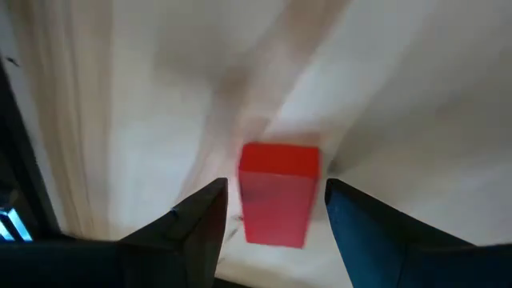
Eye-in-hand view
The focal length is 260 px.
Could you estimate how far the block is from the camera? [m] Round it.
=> 0.10 m
